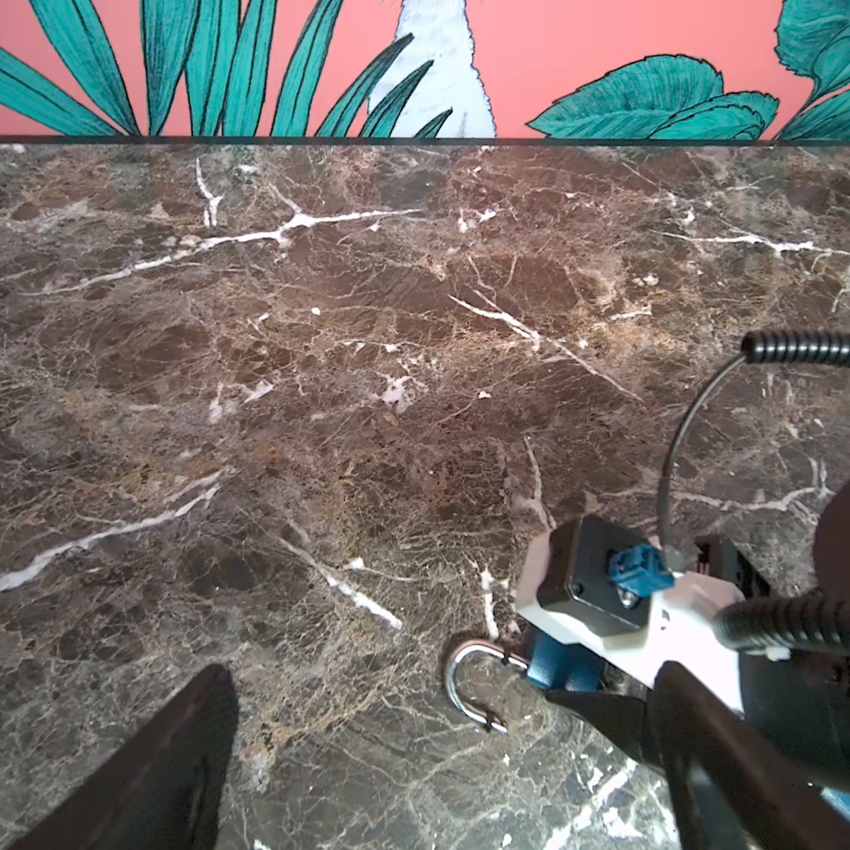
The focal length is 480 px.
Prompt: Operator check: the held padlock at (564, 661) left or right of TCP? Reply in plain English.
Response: Right, that's it.

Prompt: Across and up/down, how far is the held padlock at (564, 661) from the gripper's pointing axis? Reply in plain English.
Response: It's 7.2 cm right and 14.5 cm down in the gripper's frame.

